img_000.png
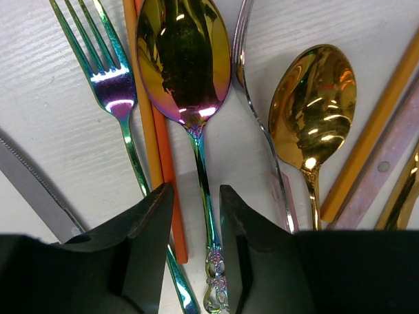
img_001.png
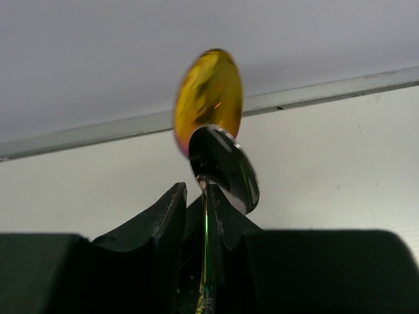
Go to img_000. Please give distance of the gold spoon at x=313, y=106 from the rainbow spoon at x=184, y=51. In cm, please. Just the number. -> 6.1
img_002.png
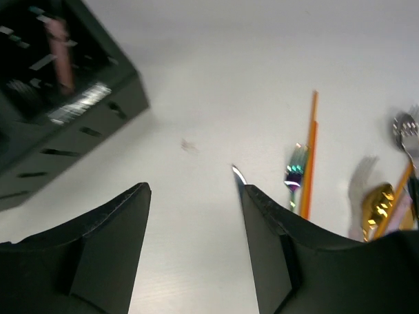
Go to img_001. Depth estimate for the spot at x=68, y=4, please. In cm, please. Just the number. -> 20.5
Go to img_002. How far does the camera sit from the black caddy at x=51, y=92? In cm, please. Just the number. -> 29.2
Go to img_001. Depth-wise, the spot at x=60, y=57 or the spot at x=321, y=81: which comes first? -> spot at x=60, y=57
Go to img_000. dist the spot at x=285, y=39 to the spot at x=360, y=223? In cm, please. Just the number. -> 11.6
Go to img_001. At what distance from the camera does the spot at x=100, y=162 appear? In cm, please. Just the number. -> 33.0
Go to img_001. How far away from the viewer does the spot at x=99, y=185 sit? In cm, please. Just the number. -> 31.9
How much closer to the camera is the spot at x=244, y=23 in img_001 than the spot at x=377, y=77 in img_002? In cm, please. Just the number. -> 12.2
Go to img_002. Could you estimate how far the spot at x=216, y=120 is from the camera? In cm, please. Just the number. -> 33.5
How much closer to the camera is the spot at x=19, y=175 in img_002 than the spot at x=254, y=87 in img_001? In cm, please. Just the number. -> 13.2
